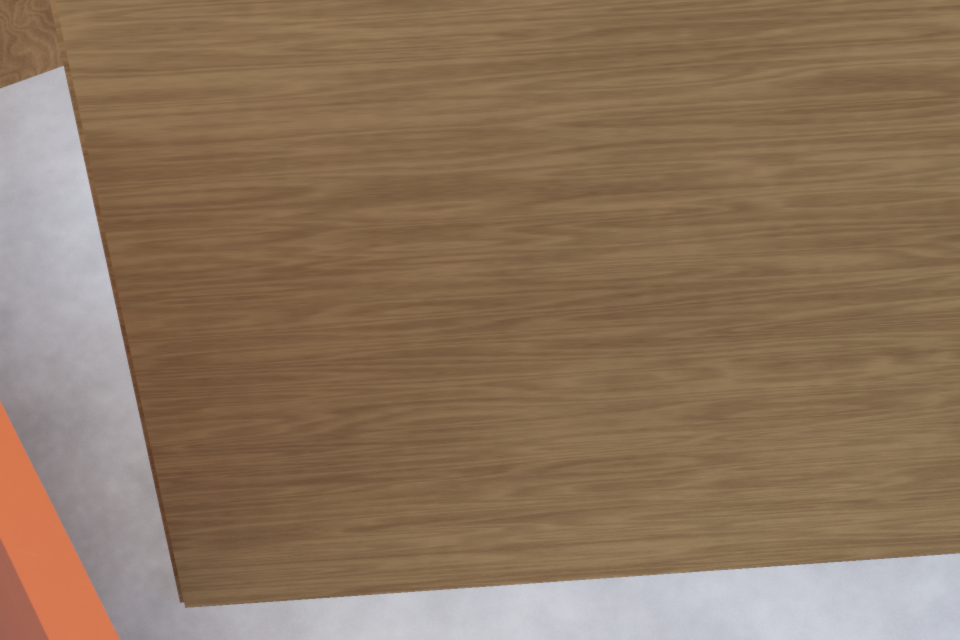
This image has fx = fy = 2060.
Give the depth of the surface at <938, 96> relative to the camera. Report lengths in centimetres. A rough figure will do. approximately 87 cm
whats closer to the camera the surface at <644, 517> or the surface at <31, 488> the surface at <31, 488>
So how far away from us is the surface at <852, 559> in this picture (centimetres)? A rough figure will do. approximately 116 cm
